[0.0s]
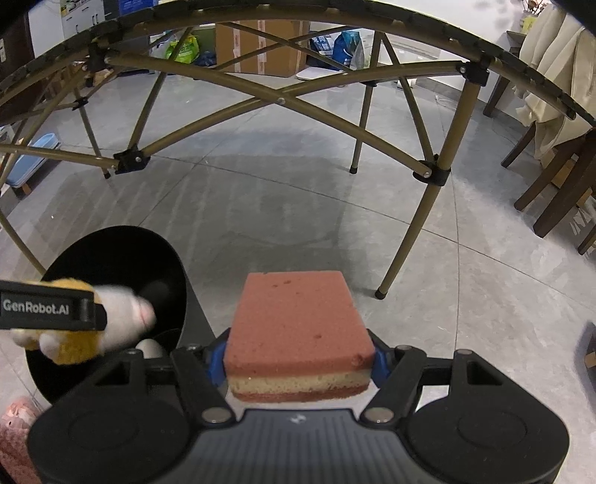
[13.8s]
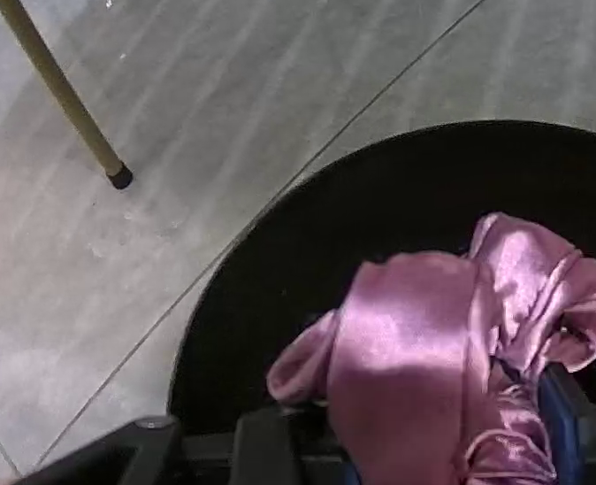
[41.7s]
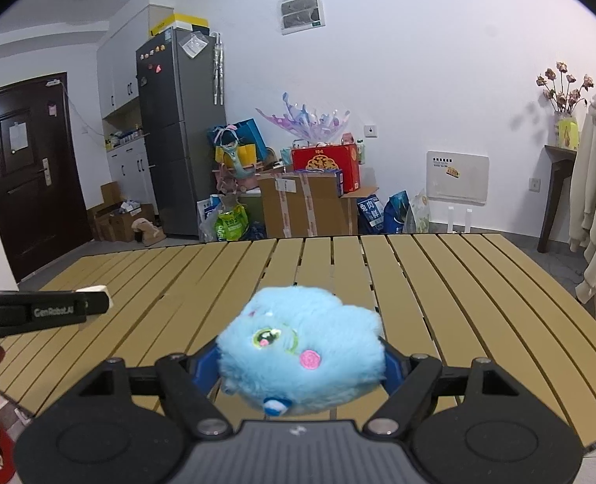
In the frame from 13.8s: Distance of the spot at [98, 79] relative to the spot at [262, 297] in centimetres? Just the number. 60.8
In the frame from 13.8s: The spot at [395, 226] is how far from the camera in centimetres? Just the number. 26.3
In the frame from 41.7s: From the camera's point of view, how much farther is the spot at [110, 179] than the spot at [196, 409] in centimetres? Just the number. 304.0
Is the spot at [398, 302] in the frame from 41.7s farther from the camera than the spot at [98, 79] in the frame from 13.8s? No.
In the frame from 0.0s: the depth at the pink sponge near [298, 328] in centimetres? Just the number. 12.5
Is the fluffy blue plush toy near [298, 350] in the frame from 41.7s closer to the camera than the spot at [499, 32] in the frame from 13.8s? Yes.
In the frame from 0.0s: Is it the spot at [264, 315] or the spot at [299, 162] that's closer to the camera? spot at [264, 315]
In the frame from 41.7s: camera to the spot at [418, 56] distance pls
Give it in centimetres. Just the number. 156.1
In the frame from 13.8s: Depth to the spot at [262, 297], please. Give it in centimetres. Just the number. 25.1
